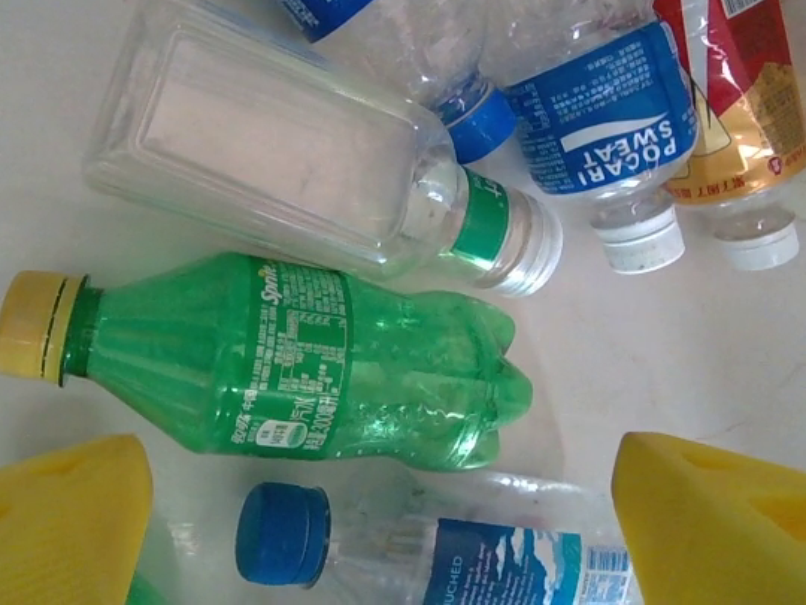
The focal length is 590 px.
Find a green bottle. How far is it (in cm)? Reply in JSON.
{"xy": [245, 354], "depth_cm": 15.6}
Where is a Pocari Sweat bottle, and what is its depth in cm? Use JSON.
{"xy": [581, 59], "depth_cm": 19.9}
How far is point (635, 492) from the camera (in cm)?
8.7
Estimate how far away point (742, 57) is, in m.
0.222
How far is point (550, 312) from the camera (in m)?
0.263
